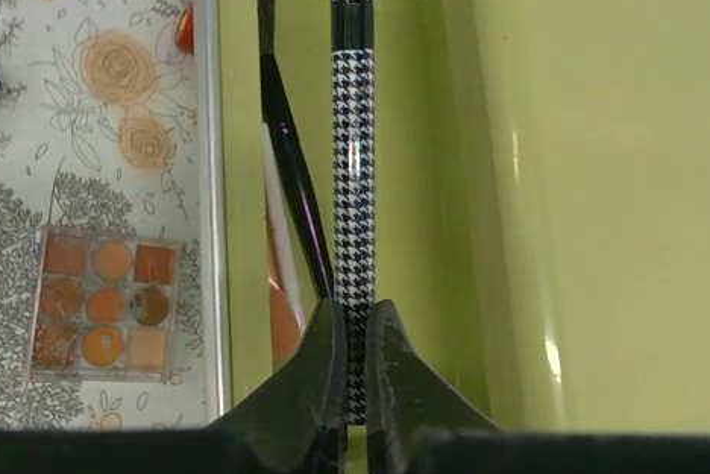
To move the eyeshadow palette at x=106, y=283 farther from the middle of the picture, which way would it have to go, right or left?
A. right
B. left
B
Which way should the eyeshadow palette slide to get closer to the centre of the photo, right or left?
A. left
B. right
B
